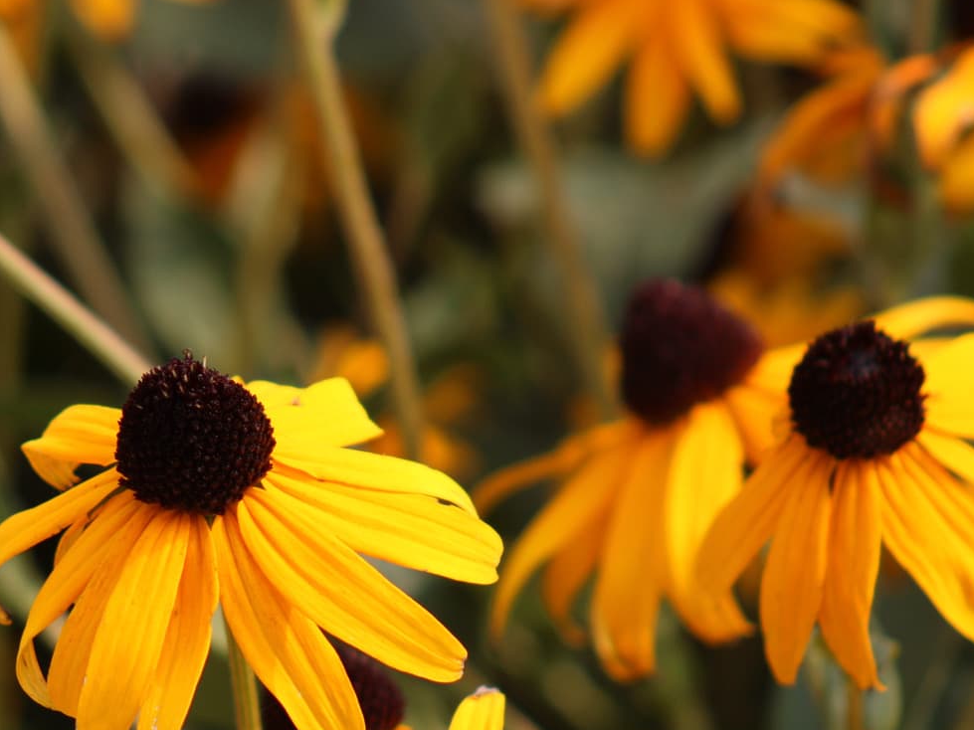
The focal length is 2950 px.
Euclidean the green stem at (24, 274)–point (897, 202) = 15.4 centimeters.
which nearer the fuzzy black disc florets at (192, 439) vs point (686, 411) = The fuzzy black disc florets at (192, 439).
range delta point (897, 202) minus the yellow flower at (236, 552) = 12.9 centimeters.
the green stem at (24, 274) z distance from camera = 36.2 centimeters.
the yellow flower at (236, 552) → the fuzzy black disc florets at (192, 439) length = 1.3 centimeters.
